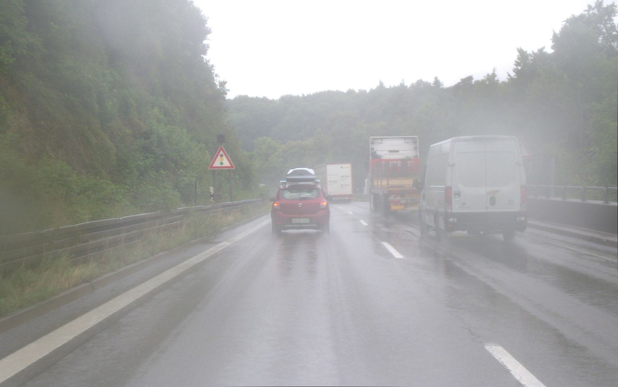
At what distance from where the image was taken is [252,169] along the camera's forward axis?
162 ft

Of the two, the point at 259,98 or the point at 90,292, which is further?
the point at 259,98

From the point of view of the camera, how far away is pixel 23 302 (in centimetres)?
1199

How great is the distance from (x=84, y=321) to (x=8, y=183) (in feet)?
52.6

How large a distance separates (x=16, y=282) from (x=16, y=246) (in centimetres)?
84

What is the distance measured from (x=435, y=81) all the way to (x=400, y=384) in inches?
1697

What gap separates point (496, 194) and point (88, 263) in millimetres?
12003

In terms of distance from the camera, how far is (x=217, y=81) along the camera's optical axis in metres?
49.1

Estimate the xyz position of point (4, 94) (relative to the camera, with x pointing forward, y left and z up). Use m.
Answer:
(38.92, 10.67, 3.32)

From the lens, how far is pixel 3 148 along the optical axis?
3132cm

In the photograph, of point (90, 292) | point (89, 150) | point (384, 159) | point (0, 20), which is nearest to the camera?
point (90, 292)

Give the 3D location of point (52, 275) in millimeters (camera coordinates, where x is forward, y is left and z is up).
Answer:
(14706, 3391, -1130)

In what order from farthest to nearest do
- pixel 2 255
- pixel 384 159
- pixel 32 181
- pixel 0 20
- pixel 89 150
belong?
pixel 384 159 > pixel 89 150 > pixel 0 20 > pixel 32 181 > pixel 2 255

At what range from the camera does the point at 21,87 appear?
40992mm

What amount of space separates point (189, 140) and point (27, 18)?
977cm

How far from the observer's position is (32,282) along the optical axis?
1374 centimetres

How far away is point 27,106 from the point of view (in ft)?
134

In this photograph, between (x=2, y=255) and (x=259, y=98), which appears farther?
(x=259, y=98)

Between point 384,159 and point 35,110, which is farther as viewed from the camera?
point 384,159

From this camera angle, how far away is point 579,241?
163ft

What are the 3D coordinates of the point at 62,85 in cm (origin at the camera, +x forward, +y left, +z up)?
(4403, 977, 413)

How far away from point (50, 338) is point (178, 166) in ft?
128

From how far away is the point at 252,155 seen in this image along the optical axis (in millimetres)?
49229
